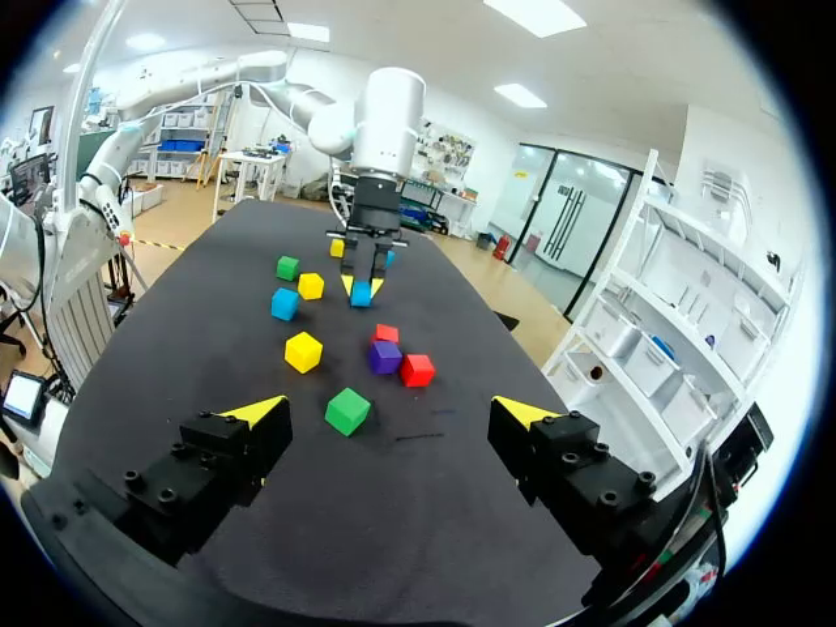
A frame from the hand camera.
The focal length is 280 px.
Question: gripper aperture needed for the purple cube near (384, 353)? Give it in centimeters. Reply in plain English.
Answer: The estimated width of the purple cube near (384, 353) is 4.1cm.

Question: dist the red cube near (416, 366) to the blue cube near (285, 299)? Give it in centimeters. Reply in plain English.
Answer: The blue cube near (285, 299) lies at a distance from the red cube near (416, 366) of about 19.3cm.

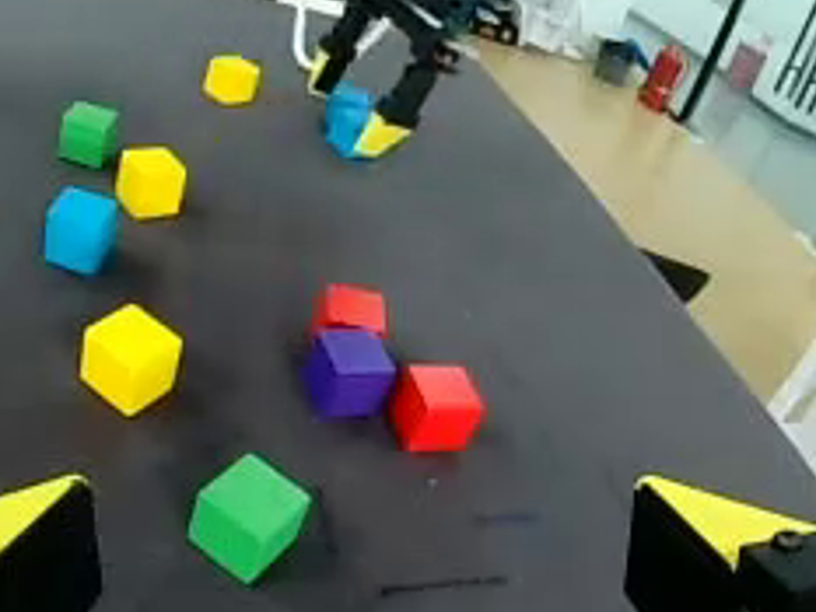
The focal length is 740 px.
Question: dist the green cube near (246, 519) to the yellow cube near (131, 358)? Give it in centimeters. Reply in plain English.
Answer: The yellow cube near (131, 358) lies at a distance from the green cube near (246, 519) of about 8.6cm.

